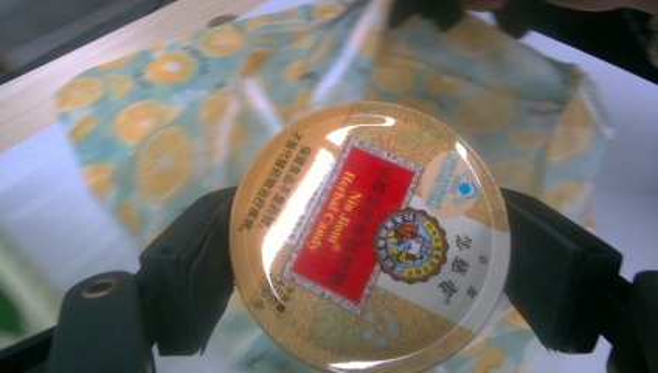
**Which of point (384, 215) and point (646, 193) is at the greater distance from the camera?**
Probably point (646, 193).

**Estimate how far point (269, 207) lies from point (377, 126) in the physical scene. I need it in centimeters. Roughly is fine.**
Just about 3 cm.

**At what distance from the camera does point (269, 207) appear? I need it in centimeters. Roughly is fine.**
Point (269, 207) sits about 8 cm away.

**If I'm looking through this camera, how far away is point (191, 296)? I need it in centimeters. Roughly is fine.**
It's roughly 6 cm from the lens.

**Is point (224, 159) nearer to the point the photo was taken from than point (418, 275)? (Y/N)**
N

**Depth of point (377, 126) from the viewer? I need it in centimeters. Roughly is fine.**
Point (377, 126) sits about 8 cm away.

